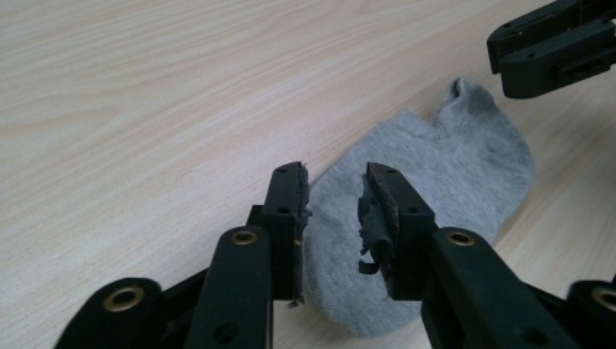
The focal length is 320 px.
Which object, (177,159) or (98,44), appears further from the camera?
(98,44)

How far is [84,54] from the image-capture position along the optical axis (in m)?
0.20

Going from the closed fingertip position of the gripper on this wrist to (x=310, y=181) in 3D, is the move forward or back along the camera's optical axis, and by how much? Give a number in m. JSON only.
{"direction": "forward", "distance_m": 0.057}

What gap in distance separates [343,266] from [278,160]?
6.9 centimetres

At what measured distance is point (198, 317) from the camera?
0.05 metres

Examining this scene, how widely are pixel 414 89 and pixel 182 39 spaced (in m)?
0.17

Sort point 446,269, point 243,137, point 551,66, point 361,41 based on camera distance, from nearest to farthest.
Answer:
point 446,269 < point 551,66 < point 243,137 < point 361,41

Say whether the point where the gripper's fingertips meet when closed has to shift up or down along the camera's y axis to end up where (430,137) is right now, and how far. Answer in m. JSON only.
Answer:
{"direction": "up", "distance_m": 0.031}

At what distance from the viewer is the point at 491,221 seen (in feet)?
0.56

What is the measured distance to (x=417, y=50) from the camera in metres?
0.25

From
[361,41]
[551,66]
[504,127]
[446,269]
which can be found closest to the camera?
[446,269]

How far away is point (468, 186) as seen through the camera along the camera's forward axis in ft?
0.60

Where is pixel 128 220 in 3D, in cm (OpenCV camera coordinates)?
(-8.3, 2.1, 14.5)

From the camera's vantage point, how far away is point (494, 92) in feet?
0.78

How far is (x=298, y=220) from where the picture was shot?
79mm

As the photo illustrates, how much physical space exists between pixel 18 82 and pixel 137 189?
0.10 meters

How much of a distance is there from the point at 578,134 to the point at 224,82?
25.3 centimetres

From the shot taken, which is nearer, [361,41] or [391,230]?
[391,230]

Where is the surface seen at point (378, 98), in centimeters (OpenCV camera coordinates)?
(4.8, -5.2, 21.5)

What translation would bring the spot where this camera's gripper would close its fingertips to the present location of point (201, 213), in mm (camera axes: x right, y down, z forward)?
(-61, 11, 39)

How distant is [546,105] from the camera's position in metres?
0.24

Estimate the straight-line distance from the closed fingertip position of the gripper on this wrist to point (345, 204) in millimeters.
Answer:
43

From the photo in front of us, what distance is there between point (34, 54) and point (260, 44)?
0.14 meters

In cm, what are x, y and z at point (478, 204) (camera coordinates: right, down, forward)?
(9.6, 1.7, 17.6)

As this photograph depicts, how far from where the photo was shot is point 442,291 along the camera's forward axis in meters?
0.07

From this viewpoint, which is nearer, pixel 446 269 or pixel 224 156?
pixel 446 269

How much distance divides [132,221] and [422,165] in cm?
15.6
